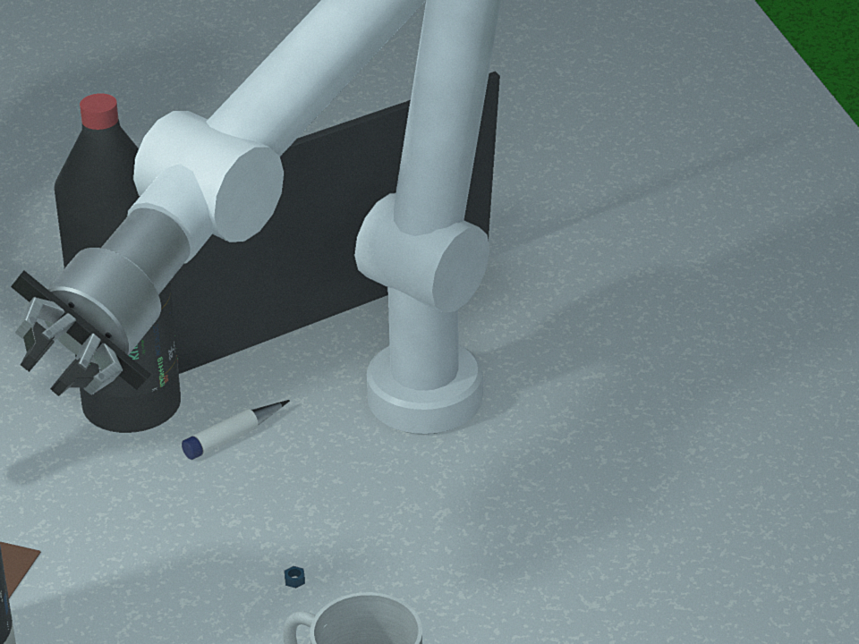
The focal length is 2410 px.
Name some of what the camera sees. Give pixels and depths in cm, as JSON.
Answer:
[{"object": "marker", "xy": [228, 430], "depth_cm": 208.9}]

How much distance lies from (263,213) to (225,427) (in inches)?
11.82

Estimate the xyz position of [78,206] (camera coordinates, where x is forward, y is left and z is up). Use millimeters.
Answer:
(1977, 288, 95)

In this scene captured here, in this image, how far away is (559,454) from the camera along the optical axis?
2.082 metres

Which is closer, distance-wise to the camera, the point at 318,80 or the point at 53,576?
the point at 318,80

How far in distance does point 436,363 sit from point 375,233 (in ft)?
0.440

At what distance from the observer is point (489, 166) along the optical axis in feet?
7.344

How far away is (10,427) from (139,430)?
115 millimetres

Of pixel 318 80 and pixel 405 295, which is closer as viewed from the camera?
pixel 318 80

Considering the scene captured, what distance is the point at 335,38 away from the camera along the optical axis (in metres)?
1.847

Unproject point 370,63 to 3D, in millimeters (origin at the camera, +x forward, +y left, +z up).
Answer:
(2613, 63, 280)

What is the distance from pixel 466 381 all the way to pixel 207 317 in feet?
0.792

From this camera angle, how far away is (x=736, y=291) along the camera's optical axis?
2.269 meters

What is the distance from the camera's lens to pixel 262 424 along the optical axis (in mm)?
2120

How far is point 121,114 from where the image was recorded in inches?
99.83

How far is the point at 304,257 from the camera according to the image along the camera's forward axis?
2175 mm

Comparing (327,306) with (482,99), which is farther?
(327,306)

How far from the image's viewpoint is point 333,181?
213.6 centimetres
